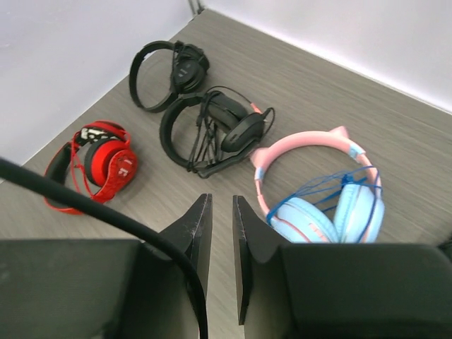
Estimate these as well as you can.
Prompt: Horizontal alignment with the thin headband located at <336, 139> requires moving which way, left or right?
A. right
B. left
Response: A

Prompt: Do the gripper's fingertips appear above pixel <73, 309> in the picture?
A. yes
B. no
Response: A

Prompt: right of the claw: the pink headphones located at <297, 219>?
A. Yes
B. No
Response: A

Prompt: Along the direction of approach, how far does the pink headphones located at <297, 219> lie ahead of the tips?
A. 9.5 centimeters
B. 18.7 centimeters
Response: A

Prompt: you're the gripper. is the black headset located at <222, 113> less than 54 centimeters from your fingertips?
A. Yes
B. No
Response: A

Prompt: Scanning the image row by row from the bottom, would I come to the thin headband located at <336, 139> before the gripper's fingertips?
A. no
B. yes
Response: A

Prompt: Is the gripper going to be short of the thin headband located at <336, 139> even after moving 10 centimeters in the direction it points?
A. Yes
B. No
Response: A

